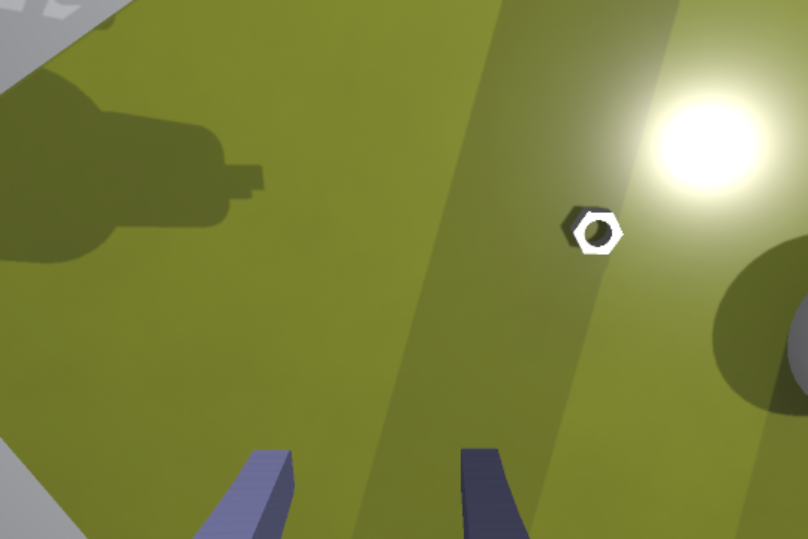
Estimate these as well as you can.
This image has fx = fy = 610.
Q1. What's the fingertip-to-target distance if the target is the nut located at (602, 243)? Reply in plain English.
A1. Measured from the fingertips, the nut located at (602, 243) is 20.1 centimetres away.

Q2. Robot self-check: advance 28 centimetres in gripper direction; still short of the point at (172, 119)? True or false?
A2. false

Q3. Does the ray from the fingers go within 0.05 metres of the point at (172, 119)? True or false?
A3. false

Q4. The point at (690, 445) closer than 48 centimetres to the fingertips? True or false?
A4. true

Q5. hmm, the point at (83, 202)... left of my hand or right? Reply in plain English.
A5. For alignment with the point at (83, 202), the direction of travel is left.

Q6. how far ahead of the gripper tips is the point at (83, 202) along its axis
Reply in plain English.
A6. Along where the gripper points, the separation between its tips and the point at (83, 202) is 19.9 centimetres.

